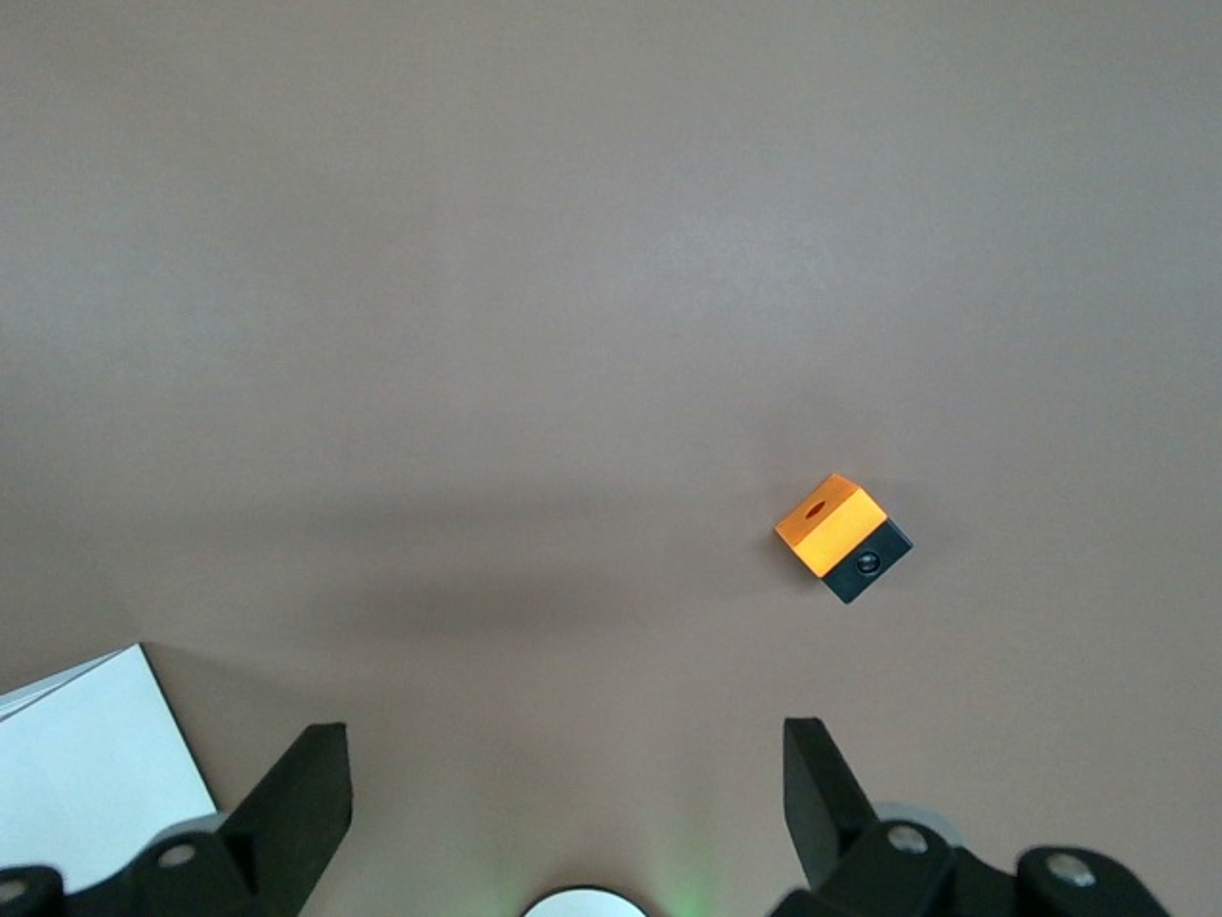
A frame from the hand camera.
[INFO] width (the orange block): 0.07 m
